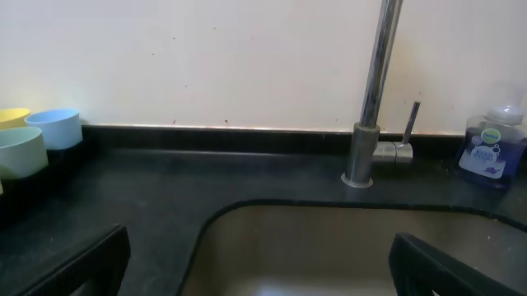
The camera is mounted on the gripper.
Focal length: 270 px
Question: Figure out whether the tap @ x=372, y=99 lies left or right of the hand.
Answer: right

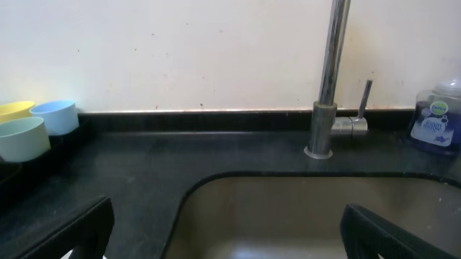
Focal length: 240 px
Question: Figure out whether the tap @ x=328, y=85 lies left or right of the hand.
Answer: right

